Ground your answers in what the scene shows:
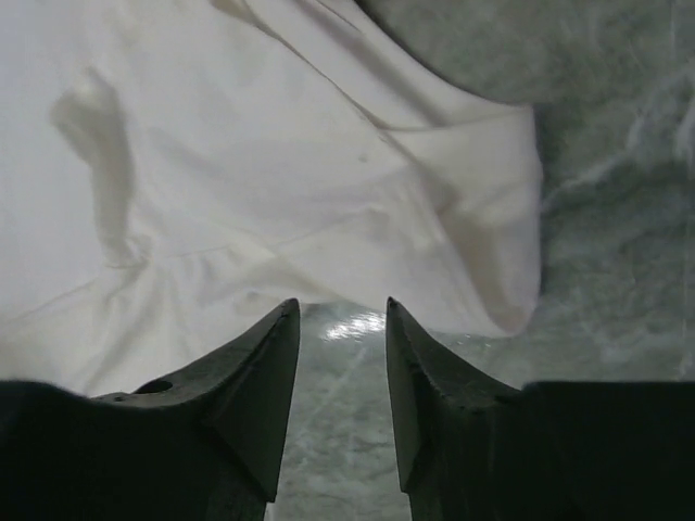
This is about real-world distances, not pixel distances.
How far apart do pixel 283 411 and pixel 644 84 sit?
16.6 cm

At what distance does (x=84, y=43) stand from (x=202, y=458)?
30.7 cm

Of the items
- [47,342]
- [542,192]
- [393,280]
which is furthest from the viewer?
[47,342]

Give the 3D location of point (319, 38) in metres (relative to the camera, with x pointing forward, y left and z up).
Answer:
(0.199, 0.017, 0.103)

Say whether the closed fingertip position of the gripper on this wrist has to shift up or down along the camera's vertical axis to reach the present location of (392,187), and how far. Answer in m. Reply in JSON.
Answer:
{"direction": "up", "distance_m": 0.051}

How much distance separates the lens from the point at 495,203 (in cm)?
17.8

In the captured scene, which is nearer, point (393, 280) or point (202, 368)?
point (202, 368)

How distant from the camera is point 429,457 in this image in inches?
2.37

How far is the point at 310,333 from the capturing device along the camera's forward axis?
10.02 inches

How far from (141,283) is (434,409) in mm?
299

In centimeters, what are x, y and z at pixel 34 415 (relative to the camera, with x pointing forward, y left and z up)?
(3.3, 2.5, -1.2)

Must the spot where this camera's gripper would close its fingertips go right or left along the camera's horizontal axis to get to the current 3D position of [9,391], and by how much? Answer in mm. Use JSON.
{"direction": "left", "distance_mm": 23}

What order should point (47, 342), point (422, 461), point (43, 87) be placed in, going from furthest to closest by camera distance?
1. point (47, 342)
2. point (43, 87)
3. point (422, 461)

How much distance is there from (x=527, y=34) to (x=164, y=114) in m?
0.204

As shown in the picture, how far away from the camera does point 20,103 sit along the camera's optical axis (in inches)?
12.38

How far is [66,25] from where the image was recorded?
27.0 cm

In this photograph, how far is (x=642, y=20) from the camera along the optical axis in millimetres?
148

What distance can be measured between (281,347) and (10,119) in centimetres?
35.1

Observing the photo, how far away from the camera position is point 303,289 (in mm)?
228

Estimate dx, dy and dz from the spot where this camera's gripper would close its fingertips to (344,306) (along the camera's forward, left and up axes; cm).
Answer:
(8.9, 0.1, -0.8)

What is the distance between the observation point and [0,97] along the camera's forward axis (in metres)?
0.322

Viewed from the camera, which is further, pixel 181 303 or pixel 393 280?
pixel 181 303

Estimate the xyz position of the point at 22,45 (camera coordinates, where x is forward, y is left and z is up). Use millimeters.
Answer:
(295, 233, 149)

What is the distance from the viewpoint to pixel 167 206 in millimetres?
275

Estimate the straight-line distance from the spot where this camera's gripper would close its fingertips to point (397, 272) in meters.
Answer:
0.057

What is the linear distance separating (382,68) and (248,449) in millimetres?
168

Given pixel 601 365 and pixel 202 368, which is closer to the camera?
pixel 202 368
